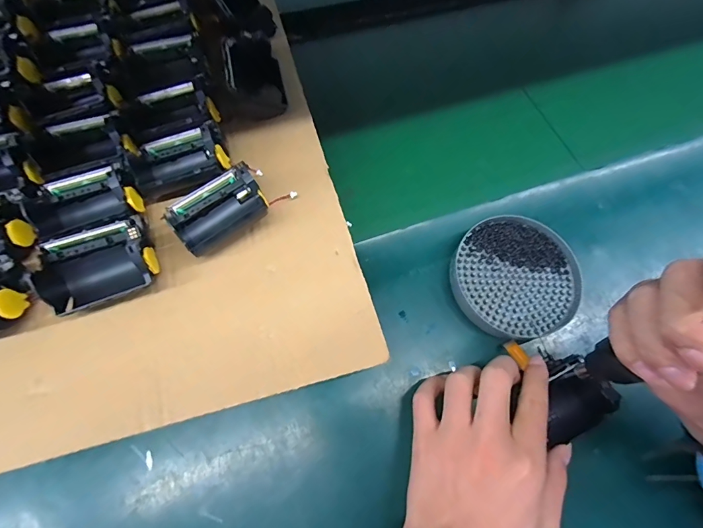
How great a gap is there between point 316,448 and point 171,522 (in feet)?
0.373

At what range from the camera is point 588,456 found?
1.017ft

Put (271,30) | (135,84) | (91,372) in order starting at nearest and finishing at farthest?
1. (91,372)
2. (135,84)
3. (271,30)

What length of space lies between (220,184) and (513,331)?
10.83 inches

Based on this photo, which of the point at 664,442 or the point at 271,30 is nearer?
the point at 664,442

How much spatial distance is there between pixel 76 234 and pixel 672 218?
1.782 feet

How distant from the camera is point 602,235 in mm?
388

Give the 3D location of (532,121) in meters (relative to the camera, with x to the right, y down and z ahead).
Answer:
(0.215, -0.169, 0.455)

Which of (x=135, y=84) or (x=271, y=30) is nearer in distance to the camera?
(x=135, y=84)

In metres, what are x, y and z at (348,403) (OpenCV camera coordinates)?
(-0.002, 0.115, 0.317)

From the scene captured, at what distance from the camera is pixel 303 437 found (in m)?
0.305

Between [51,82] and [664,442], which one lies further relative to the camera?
[51,82]

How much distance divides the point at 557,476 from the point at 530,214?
22.9 cm

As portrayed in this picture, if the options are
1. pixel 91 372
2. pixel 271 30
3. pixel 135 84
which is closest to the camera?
pixel 91 372

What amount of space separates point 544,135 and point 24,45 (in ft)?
1.711

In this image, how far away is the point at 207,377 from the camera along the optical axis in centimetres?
26.1

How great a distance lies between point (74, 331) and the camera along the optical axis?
27.2cm

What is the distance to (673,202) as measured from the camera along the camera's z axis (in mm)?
403

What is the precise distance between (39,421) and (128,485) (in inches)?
3.17

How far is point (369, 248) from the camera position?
1.170 ft

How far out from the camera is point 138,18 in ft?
1.230

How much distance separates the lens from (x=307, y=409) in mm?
312

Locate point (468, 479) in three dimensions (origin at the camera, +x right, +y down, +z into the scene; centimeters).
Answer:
(7.5, 13.9, 24.8)
